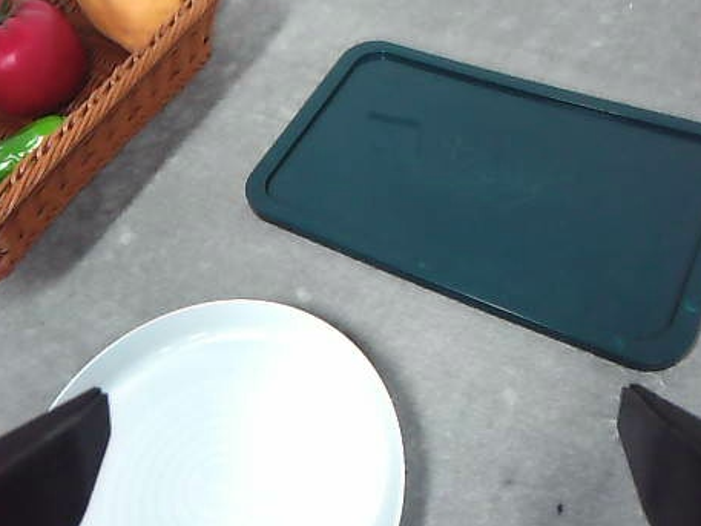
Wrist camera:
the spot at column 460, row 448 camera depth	33.1cm
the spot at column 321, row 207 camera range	41.6cm
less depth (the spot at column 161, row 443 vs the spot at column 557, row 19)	the spot at column 161, row 443
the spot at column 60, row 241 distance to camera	43.6cm
